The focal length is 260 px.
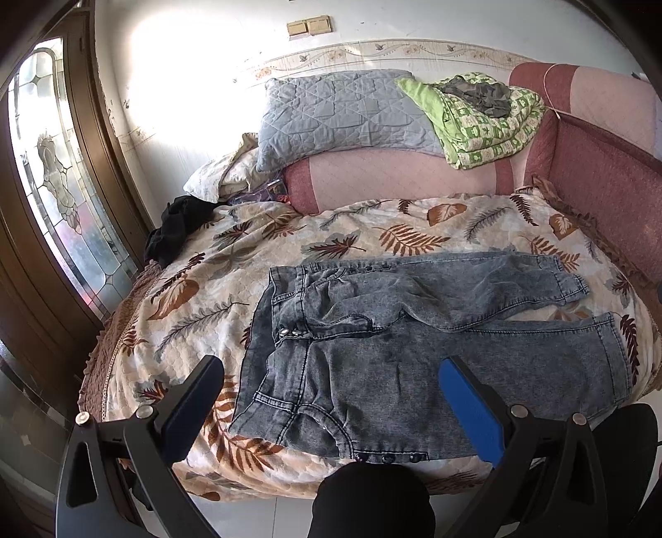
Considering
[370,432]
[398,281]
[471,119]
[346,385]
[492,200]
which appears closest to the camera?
[370,432]

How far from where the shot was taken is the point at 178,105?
0.781 meters

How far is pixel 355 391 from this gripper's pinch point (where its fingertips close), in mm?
178

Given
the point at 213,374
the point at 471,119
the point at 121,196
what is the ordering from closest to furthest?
the point at 213,374
the point at 471,119
the point at 121,196

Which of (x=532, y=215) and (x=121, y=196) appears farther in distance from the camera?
(x=121, y=196)

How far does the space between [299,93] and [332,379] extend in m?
0.870

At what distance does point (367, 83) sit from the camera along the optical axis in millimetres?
652

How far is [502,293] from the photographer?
34.6cm

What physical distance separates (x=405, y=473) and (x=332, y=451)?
9.5 cm

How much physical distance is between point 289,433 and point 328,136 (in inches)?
29.23

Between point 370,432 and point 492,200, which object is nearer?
point 370,432

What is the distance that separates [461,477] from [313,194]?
0.804m

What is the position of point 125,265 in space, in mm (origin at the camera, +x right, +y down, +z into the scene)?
(-992, -95, 930)

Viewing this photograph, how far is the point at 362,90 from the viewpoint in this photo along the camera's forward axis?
2.134ft

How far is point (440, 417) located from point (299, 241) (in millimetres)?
524

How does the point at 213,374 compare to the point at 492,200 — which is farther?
the point at 492,200

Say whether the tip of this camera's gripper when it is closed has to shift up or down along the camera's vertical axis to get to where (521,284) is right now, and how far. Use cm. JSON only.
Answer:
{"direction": "up", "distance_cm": 3.6}

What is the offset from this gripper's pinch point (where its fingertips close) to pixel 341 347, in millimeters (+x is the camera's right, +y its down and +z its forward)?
(16, 50, 209)

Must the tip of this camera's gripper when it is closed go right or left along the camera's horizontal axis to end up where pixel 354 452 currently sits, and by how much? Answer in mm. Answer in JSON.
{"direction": "right", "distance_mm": 28}

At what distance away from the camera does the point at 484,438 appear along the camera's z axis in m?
0.063

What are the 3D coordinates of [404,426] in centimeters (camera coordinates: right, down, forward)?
(8.5, 16.2, 25.0)

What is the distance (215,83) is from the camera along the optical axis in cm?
73.6

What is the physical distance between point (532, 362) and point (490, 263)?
0.730 ft

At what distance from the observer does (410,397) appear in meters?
0.270

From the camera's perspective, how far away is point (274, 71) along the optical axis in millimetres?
720

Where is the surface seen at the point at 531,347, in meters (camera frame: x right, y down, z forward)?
(0.293, 0.091, 0.276)

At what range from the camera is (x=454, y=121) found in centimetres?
53.8
